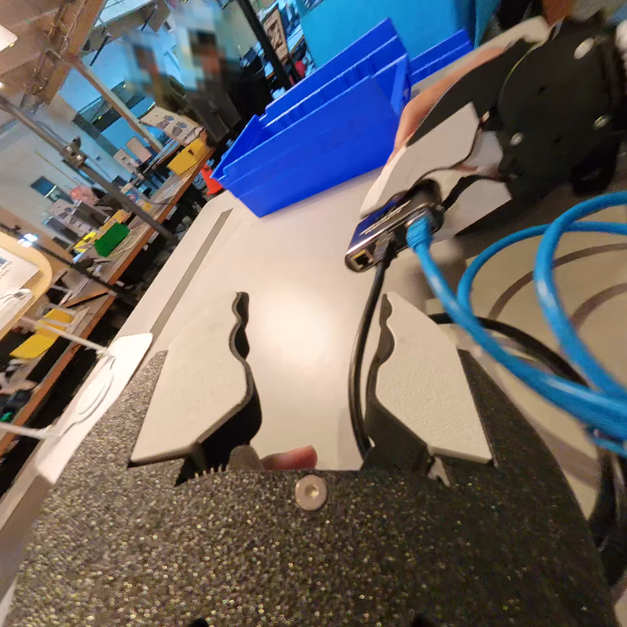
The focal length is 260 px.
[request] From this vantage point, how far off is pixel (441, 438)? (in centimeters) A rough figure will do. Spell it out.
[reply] Six centimetres.
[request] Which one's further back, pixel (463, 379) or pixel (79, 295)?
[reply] Pixel (79, 295).
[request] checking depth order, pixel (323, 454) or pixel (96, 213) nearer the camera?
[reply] Pixel (323, 454).
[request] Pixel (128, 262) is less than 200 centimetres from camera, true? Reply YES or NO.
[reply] YES.
